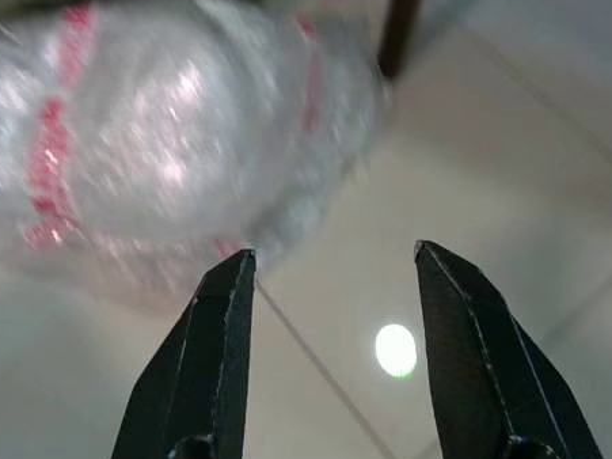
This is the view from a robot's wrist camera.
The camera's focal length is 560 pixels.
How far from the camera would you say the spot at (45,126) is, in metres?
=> It's roughly 0.514 m from the lens.
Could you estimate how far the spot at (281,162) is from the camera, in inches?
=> Around 22.7 in.
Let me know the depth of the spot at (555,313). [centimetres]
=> 73.0 cm, roughly.
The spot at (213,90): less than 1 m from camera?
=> yes
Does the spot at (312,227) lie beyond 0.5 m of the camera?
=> yes
